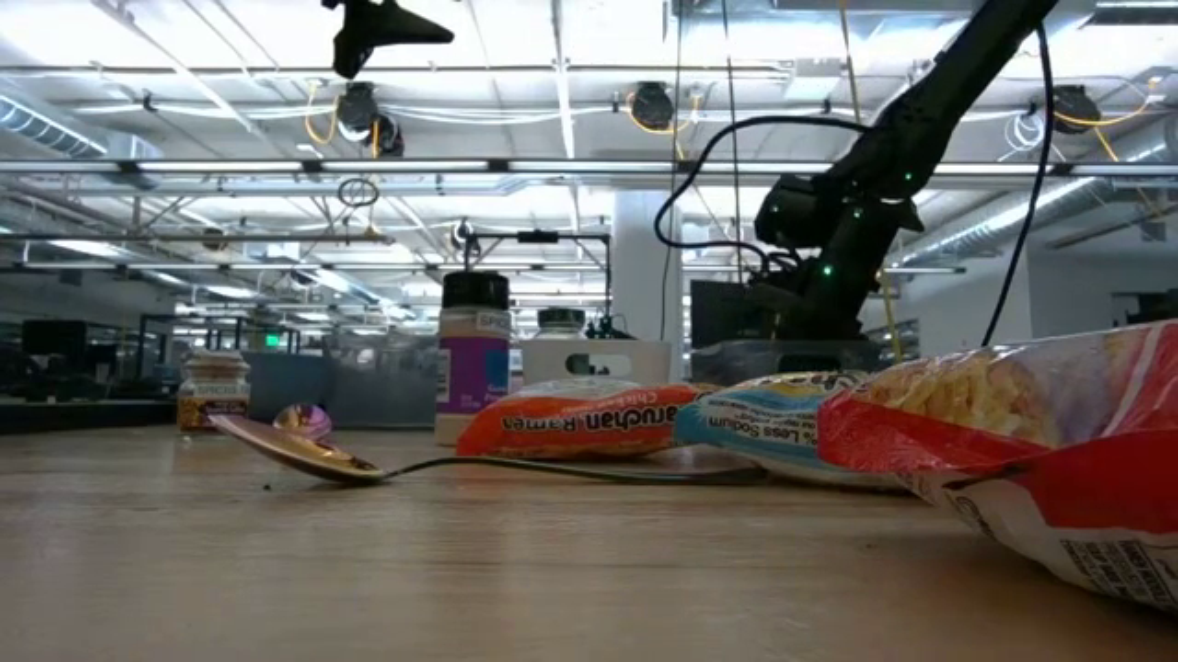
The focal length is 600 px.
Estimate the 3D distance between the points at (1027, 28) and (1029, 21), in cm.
0.7
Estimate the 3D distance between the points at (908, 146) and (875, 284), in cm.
12.8
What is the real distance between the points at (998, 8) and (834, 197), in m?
0.197
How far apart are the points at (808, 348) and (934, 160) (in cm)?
20.9
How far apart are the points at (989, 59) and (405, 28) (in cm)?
49.8
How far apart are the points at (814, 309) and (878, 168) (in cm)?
14.4
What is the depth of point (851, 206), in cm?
57.6
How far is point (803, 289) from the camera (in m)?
0.593
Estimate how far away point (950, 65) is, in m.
0.526
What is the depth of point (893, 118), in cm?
54.6
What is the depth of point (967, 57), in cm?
51.7
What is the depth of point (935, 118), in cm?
52.8
